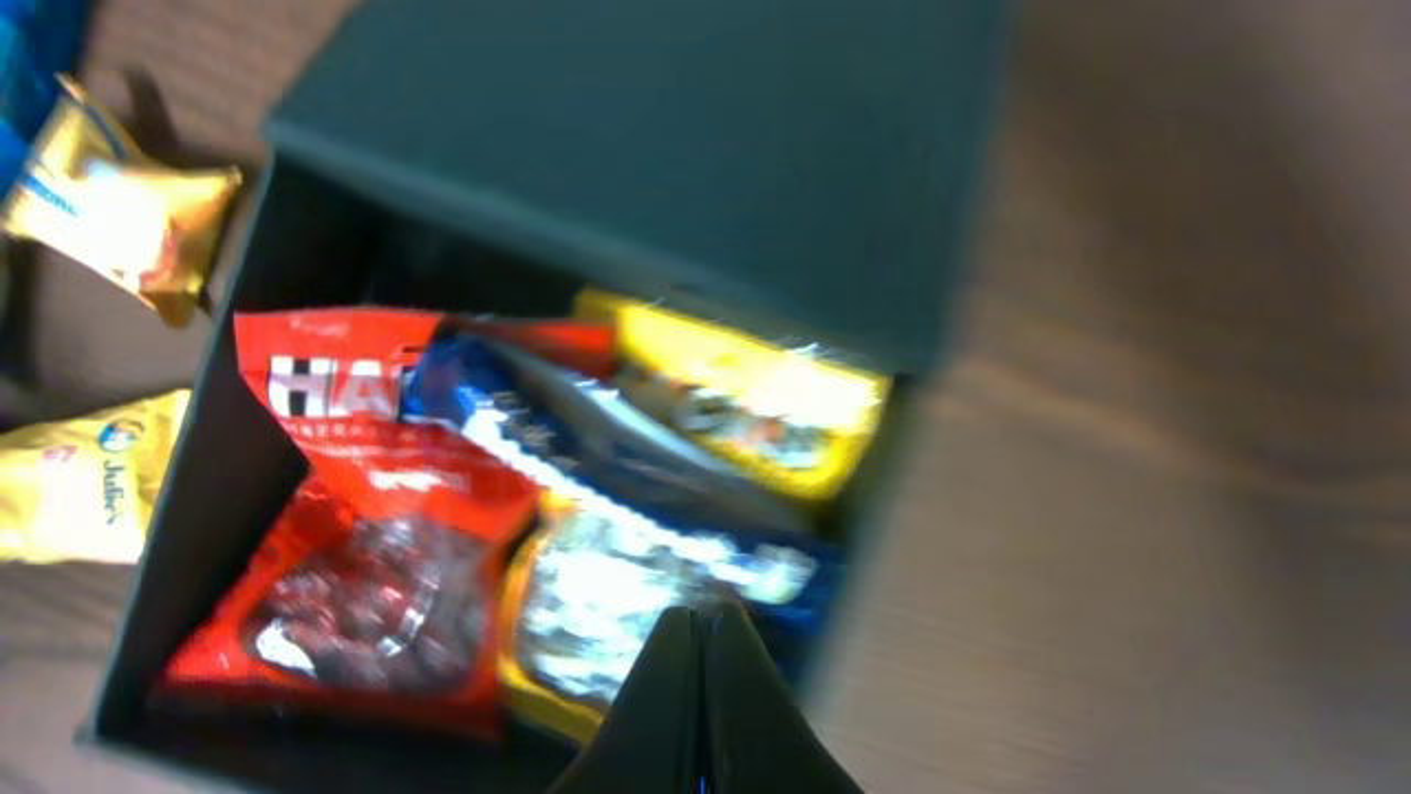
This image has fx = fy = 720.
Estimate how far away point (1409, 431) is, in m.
0.281
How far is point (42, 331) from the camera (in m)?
0.277
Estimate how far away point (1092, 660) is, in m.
0.283
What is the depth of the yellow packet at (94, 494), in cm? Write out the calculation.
Physical size ~ 5.2 cm
Edge pixels: (94, 415), (94, 559)
Apparent size = 559 - 415 = 144 px
Distance from the camera = focal length * physical size / apparent size = 720 * 5.2 / 144 = 26.0 cm
